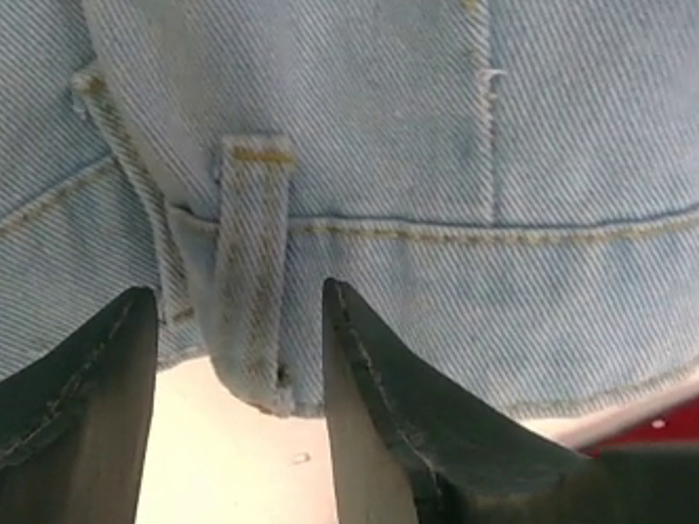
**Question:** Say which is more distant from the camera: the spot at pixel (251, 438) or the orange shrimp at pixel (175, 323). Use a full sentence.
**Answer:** I'd need a view that shows the orange shrimp, and this one doesn't.

